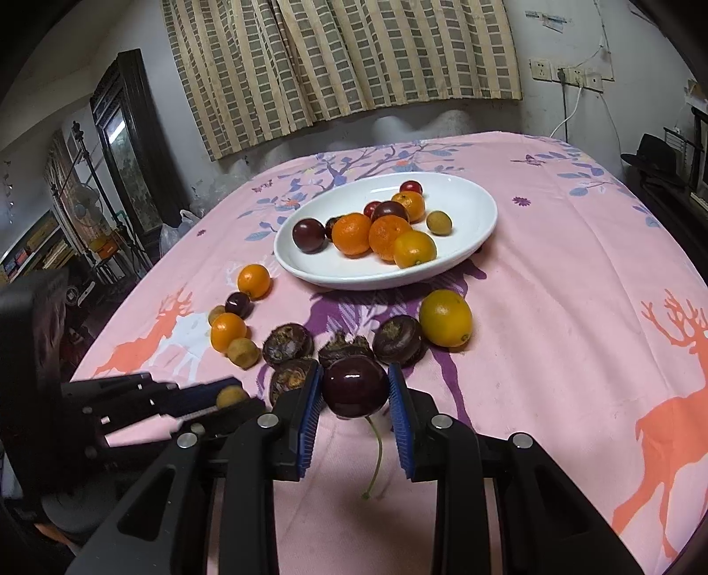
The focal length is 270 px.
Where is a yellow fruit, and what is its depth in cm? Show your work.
Pixel: (443, 316)
Endpoints: (445, 289), (445, 346)
Size in the image = 346 - 289 = 57 px
Real size ~ 3.9 cm
Depth = focal length * real size / size in the image = 270 * 3.9 / 57 = 18.5 cm
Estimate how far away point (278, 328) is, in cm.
21.9
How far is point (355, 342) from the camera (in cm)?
19.1
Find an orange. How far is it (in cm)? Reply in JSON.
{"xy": [350, 232], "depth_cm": 26.6}
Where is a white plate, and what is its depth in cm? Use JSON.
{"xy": [470, 206], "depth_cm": 29.2}
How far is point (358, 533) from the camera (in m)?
0.109
